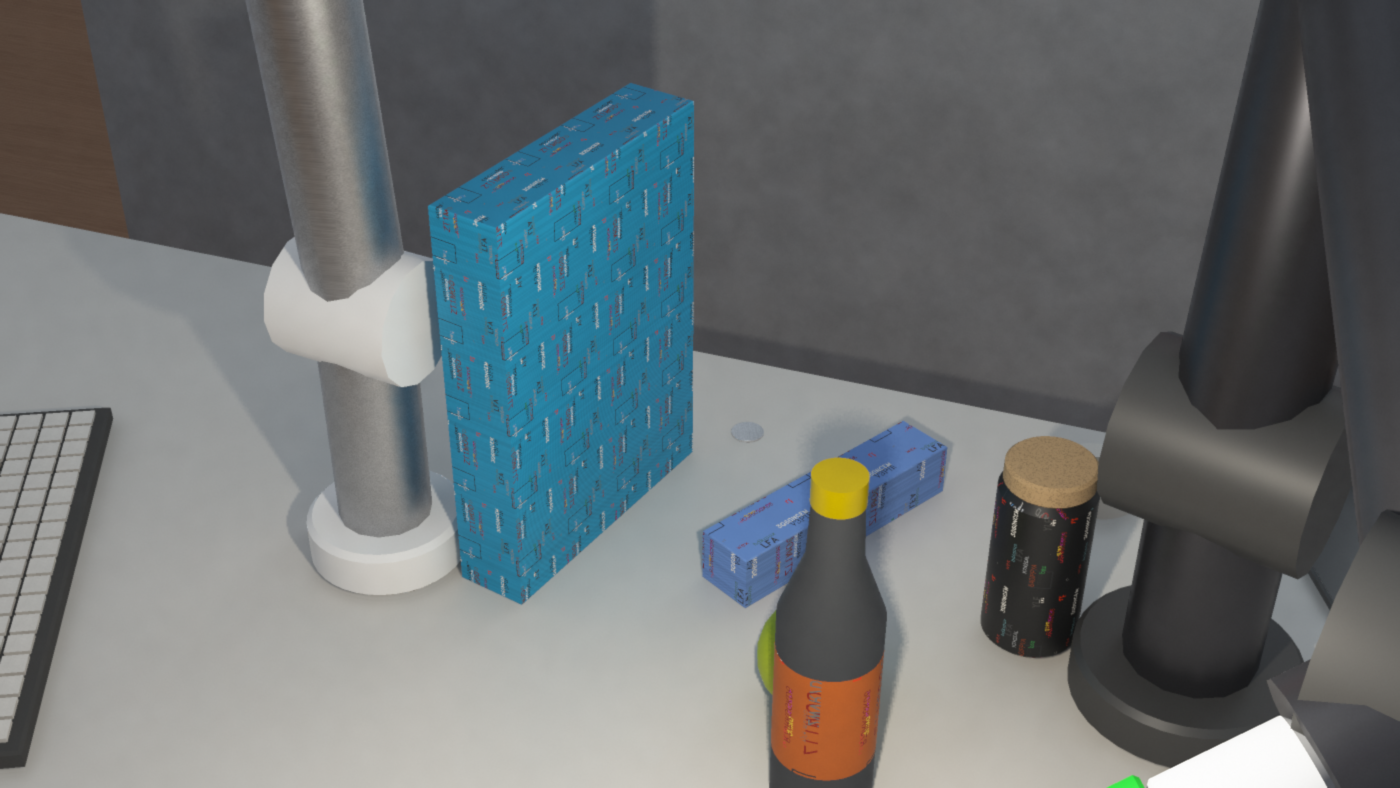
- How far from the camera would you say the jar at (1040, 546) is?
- 1065 mm
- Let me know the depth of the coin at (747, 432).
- 1321 mm
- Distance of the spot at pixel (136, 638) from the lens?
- 1134 mm
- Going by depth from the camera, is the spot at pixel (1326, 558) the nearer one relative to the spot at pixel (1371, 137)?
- nope
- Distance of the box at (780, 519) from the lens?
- 1174 mm
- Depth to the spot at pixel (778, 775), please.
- 1002 mm
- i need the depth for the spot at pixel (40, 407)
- 1347 mm
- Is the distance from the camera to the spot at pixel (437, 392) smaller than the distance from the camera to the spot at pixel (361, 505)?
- nope
